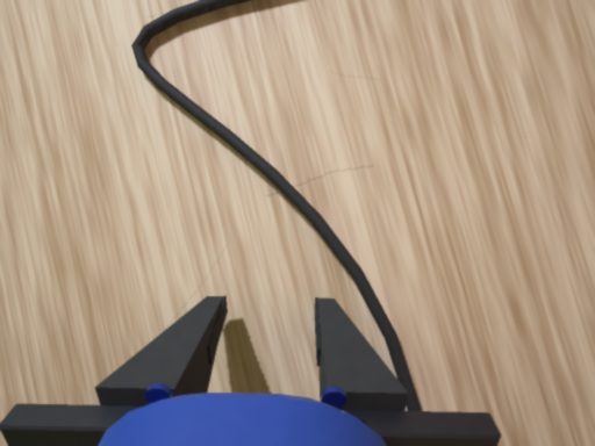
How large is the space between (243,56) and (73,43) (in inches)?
2.83

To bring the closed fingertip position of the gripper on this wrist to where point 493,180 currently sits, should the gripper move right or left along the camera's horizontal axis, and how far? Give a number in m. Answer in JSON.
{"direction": "right", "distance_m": 0.076}

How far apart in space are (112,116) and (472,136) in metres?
0.135

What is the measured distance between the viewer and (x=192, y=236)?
136mm

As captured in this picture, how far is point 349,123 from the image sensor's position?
0.421ft

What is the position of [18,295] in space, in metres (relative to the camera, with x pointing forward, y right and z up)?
(0.146, -0.114, -0.030)

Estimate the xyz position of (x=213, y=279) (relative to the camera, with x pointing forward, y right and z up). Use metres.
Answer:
(0.134, -0.032, -0.021)

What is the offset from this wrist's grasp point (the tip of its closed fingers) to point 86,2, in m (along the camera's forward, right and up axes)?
(0.018, -0.076, 0.118)

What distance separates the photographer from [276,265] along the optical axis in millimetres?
131

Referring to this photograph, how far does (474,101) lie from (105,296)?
0.154m

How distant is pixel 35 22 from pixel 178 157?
86 mm

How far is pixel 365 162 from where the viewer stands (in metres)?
0.127

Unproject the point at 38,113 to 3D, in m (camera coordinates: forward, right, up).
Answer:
(0.147, -0.106, 0.045)

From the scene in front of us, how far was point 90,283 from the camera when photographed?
0.141m

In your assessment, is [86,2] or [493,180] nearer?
[493,180]

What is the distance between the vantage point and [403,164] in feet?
0.411

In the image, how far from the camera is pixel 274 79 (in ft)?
0.435

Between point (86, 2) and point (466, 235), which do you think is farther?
point (86, 2)

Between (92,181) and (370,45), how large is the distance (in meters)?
0.118

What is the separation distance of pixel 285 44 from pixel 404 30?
0.043 meters

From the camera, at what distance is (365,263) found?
0.414 ft

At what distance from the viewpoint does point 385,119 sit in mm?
127

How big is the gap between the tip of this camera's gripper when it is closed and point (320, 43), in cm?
9.6
